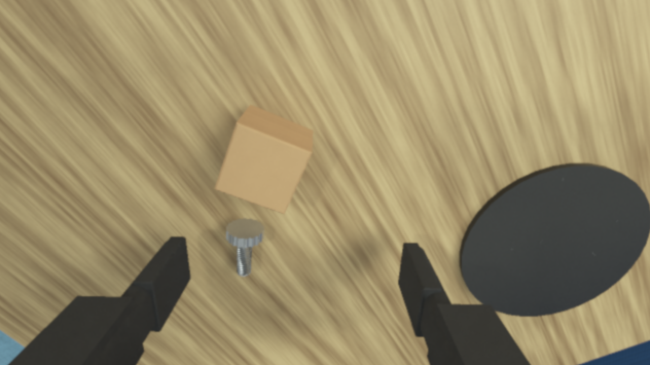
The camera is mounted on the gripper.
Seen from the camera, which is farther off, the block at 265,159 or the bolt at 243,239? Of the block at 265,159 and the bolt at 243,239, the camera is farther from the bolt.
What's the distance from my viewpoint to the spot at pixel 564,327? Seen from the camera, the spot at pixel 564,327 lies at a depth of 22.7 cm.
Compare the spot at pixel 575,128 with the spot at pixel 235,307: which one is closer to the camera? From the camera's viewpoint, the closer of the spot at pixel 575,128 and the spot at pixel 235,307 is the spot at pixel 575,128.
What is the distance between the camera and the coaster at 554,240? The coaster at 554,240 appears at a camera distance of 19.1 cm.
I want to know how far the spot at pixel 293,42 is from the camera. The spot at pixel 293,42 appears at a camera distance of 14.7 cm.
